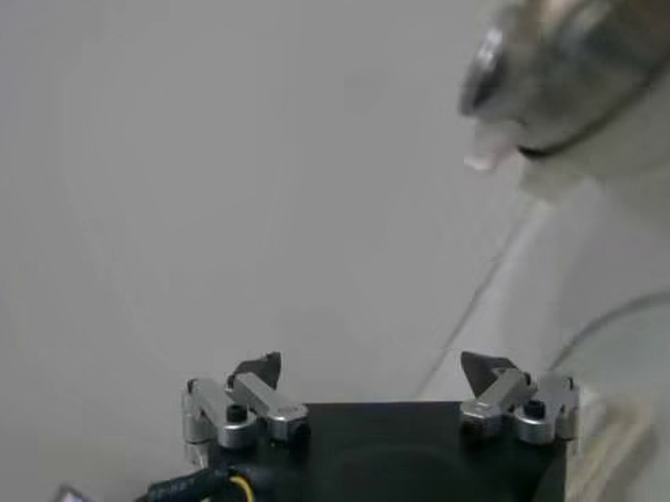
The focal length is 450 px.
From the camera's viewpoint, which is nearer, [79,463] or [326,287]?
[326,287]

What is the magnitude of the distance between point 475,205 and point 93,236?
60.2 centimetres

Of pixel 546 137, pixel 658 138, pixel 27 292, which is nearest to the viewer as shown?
pixel 658 138

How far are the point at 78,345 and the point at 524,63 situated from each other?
760 millimetres

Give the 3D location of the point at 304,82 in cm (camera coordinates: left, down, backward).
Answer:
(4.4, -25.1, -67.1)

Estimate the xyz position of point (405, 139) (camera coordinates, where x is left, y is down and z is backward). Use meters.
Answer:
(-0.108, -0.169, -0.681)

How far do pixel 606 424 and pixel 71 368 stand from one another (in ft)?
2.519

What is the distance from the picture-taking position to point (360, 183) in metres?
0.693

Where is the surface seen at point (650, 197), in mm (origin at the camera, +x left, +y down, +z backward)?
(-253, -43, -350)

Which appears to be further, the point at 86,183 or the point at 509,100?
the point at 86,183

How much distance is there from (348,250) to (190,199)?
0.258 meters

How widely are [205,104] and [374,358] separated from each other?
478 millimetres

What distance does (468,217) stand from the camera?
27.52 inches

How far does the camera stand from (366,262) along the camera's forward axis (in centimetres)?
71.2

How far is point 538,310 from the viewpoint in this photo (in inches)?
21.07

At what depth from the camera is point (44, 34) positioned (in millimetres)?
668

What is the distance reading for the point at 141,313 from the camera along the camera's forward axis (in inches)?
28.75

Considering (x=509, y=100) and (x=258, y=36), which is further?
(x=258, y=36)

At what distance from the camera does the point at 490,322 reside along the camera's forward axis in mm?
636

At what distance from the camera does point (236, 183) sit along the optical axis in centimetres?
69.6

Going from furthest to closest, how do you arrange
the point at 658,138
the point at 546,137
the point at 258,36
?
the point at 258,36, the point at 546,137, the point at 658,138

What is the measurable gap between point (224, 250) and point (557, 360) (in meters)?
0.493

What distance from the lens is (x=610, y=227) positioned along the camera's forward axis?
48.0 cm
